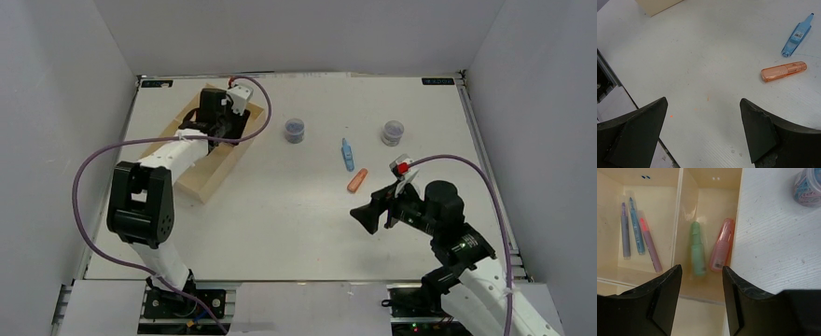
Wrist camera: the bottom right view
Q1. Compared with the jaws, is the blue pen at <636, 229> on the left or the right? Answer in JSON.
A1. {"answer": "left"}

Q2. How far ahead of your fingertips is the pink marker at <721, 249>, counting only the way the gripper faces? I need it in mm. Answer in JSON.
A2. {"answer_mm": 58}

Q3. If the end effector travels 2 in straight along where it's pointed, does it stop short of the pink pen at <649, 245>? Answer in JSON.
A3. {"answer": true}

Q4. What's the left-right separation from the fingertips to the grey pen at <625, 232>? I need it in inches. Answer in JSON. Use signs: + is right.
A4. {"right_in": -5.7}

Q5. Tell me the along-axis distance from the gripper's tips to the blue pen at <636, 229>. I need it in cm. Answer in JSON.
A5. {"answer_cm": 10.6}

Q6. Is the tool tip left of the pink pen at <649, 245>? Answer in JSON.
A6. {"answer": false}

